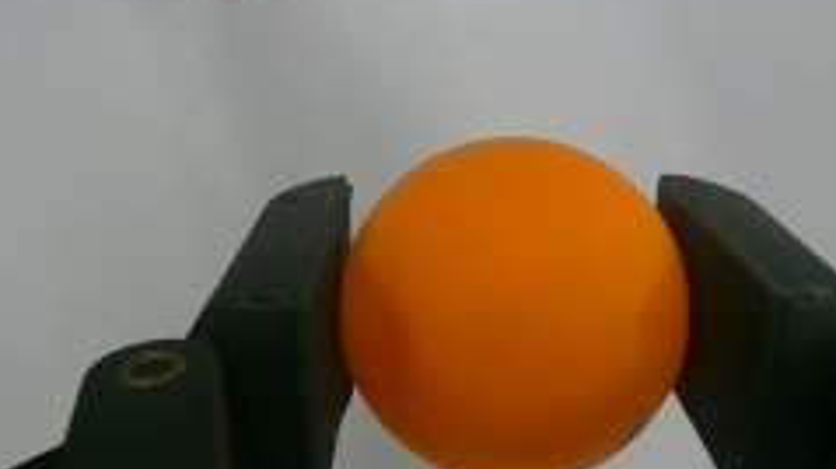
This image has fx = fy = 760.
The span of the orange ball at (515, 281) from edge to edge is 4.2 centimeters.
The orange ball at (515, 281) is at a depth of 8.7 centimeters.
